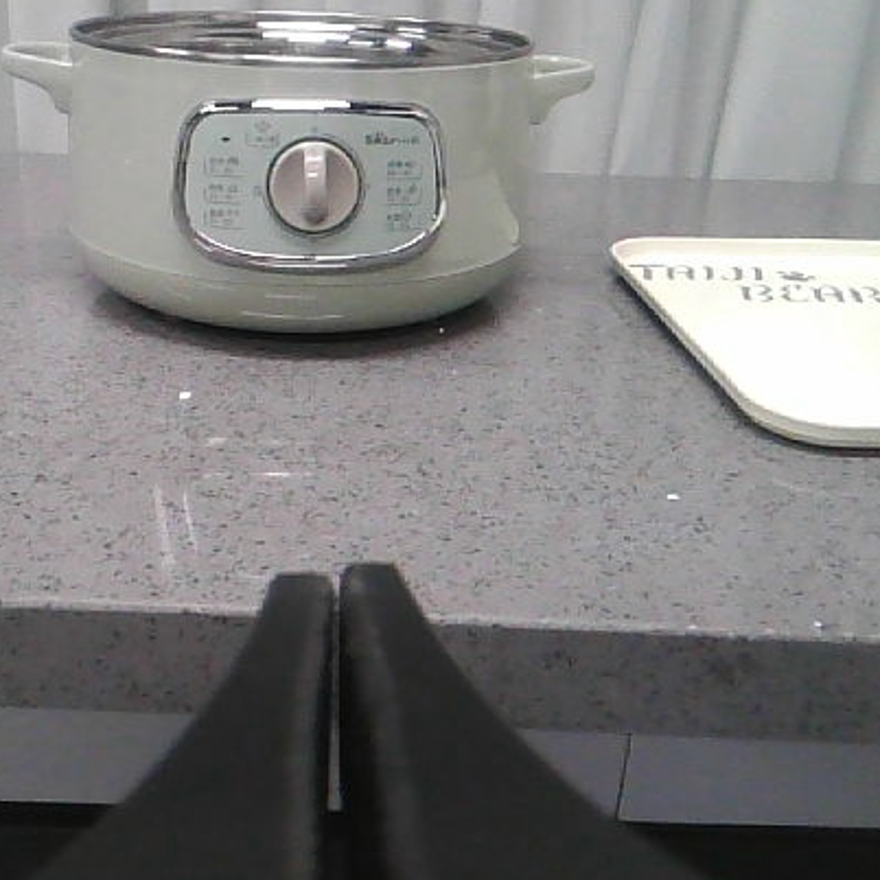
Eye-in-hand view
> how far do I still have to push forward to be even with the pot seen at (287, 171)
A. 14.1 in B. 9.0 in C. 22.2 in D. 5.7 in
A
